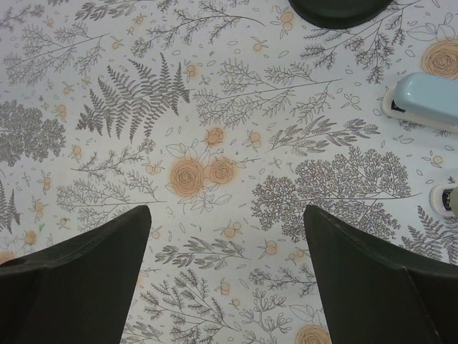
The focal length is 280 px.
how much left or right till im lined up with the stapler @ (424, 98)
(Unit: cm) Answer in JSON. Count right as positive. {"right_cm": 15.5}
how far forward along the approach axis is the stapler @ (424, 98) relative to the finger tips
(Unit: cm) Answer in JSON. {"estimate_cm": 10.8}
